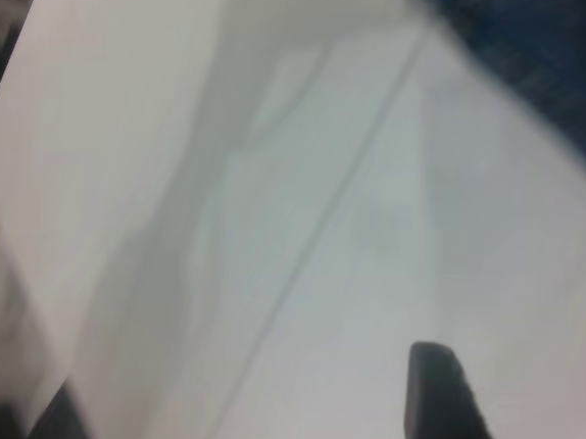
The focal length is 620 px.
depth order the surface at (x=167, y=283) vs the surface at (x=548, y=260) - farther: the surface at (x=167, y=283)
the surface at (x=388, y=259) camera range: 0.305 m
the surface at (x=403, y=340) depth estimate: 0.293 m
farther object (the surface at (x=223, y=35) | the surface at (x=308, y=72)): the surface at (x=223, y=35)
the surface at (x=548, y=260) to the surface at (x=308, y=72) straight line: 0.170 m
